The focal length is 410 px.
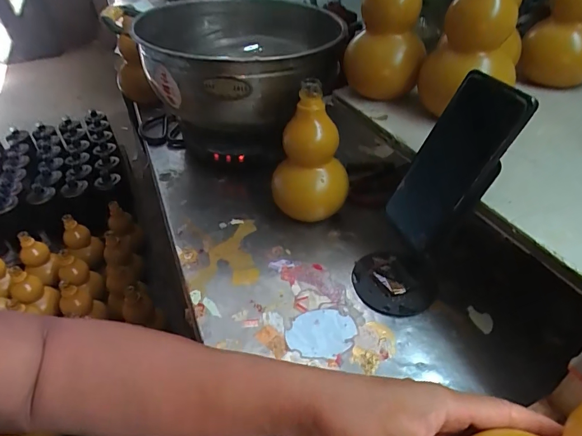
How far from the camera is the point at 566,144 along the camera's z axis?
17.58 inches

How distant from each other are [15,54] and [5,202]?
1665mm

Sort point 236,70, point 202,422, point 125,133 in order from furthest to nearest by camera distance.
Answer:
point 125,133
point 236,70
point 202,422

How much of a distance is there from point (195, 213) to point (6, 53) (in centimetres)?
244.2

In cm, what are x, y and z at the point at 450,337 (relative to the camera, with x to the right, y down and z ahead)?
(16.2, 12.1, 41.5)

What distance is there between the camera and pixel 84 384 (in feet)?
0.909

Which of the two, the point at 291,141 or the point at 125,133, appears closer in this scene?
the point at 291,141

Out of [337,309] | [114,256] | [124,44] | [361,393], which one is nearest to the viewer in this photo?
[361,393]

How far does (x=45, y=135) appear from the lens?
1336 mm

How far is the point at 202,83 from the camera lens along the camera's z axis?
1.715 feet

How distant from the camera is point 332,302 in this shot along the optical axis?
1.453 ft

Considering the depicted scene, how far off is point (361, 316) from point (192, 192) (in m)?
0.311

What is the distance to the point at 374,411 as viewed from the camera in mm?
232

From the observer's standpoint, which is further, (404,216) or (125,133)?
(125,133)

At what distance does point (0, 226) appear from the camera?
111.9 cm

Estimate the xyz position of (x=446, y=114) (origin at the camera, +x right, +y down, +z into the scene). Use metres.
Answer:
(0.152, -0.101, 0.400)

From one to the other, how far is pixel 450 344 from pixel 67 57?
2346mm

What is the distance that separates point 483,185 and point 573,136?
18.2cm

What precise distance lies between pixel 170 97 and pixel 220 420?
16.52 inches

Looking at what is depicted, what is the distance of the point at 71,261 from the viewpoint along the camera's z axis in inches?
38.43

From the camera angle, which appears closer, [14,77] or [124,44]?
[124,44]

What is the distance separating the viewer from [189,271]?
19.03 inches

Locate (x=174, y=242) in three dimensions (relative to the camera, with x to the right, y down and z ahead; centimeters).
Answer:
(-14.7, 3.1, 51.5)
